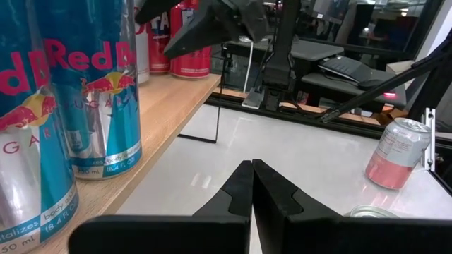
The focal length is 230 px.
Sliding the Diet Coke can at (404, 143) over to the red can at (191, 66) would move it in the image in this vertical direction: up.
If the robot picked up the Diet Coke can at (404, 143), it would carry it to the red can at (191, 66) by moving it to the left in the frame.
